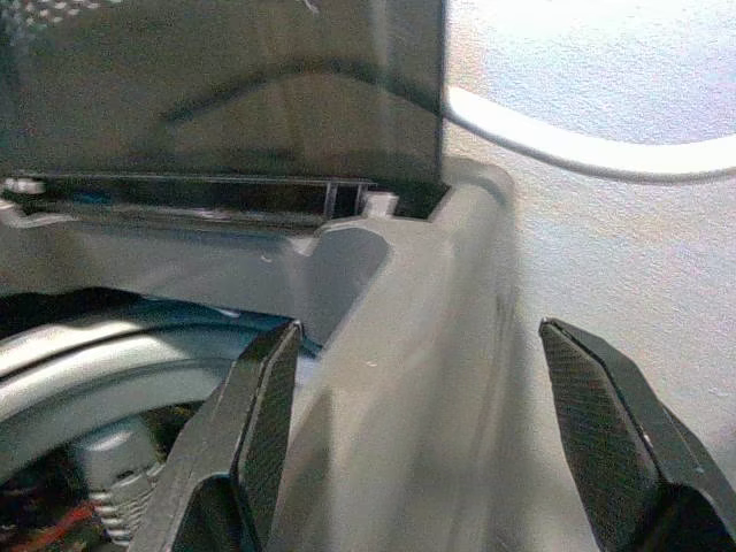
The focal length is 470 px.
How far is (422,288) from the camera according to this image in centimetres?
17.2

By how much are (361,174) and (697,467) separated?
23.6cm

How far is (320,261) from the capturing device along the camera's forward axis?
10.51 inches

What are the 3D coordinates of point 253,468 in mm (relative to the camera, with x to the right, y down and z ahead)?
(-18, 31, 73)

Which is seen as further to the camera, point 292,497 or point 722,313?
point 722,313

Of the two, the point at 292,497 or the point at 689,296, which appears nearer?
the point at 292,497

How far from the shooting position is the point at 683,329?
40.5 cm

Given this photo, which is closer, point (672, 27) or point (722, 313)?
point (672, 27)

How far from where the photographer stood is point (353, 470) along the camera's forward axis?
103 mm

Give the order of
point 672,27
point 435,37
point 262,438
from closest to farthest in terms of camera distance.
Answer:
point 262,438 → point 435,37 → point 672,27

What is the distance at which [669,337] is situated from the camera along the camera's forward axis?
413mm

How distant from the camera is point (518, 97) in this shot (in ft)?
1.28

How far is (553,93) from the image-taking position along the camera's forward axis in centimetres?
37.7

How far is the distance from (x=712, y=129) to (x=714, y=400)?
0.794 ft

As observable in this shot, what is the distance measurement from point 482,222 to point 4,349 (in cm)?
43.4

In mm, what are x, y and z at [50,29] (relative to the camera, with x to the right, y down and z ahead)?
(-239, -180, 349)

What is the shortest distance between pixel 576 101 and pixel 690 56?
0.08 metres

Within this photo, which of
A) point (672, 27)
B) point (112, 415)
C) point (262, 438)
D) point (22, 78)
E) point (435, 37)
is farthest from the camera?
point (112, 415)

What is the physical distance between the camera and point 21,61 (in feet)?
1.22

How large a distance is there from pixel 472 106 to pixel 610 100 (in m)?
0.19

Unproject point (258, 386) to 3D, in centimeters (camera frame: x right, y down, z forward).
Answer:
(-1.9, 2.1, 8.2)

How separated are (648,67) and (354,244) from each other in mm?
275

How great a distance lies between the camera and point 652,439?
70 mm
